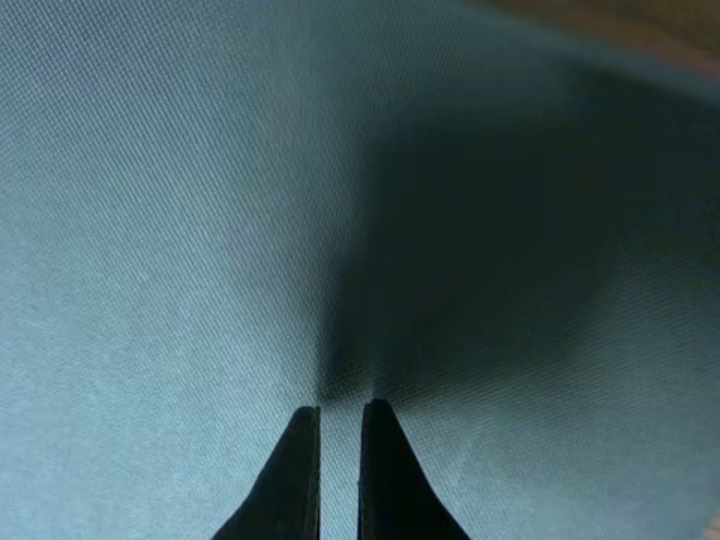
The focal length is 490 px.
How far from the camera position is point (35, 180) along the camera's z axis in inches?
3.66

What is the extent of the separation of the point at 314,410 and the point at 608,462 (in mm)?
65

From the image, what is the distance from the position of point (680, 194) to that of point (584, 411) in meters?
0.05

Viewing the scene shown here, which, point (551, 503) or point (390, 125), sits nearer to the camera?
point (390, 125)

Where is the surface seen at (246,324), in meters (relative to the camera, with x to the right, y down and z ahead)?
(-0.024, 0.012, 0.101)

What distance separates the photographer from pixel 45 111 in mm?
89

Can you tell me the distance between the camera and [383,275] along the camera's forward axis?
97 mm

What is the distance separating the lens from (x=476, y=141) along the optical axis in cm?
9.1

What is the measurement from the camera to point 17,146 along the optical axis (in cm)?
9.1

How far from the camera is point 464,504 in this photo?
11.1 centimetres

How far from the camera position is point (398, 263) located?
0.10m

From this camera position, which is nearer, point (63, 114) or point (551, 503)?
point (63, 114)

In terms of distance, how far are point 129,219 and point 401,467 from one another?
0.07 metres

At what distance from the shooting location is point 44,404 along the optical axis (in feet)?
0.35

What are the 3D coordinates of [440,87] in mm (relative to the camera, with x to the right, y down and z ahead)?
(14, -33, 88)

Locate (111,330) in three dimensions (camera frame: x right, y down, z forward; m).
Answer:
(-0.054, 0.013, 0.101)

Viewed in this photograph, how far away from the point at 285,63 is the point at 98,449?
0.10 metres

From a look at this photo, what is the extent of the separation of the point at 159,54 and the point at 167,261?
40mm

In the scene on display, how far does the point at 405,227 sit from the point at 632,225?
42mm

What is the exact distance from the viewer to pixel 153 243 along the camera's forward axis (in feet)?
0.32
